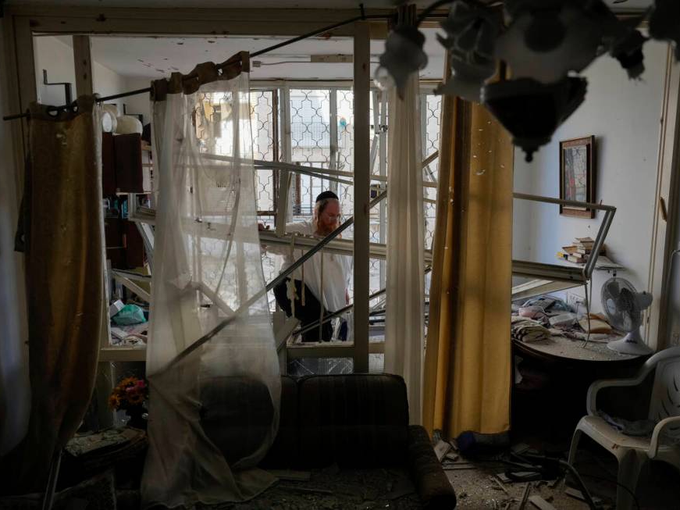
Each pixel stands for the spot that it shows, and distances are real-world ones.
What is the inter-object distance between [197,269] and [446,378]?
1514 mm

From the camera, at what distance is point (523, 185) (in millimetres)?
4653

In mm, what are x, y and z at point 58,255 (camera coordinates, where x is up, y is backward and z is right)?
(0, -2111, -1126)

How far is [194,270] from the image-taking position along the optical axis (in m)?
2.20

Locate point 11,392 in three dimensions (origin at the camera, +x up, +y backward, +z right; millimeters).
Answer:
(-652, -2505, -1561)

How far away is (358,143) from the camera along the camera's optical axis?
2695 millimetres

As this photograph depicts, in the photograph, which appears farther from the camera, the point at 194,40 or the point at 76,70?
the point at 194,40

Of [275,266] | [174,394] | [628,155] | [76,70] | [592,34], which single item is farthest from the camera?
[275,266]

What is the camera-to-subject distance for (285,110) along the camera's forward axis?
470cm

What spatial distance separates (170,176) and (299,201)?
2754 millimetres

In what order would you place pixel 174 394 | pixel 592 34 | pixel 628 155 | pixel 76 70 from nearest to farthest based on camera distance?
pixel 592 34
pixel 174 394
pixel 76 70
pixel 628 155

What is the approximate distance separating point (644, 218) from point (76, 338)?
3026 mm

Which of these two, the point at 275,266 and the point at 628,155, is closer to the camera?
the point at 628,155

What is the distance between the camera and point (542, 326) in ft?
10.4

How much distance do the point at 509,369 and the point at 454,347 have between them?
1.01 feet

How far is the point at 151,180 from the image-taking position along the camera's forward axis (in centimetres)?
374

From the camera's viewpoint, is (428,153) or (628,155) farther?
(428,153)

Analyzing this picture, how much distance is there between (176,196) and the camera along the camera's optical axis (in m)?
2.15

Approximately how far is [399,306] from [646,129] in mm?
1748

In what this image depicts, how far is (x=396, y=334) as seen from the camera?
278cm

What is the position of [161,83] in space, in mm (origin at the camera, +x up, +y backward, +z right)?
(685, -2121, -711)

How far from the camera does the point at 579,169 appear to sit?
147 inches

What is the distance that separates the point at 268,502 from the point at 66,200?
57.3 inches
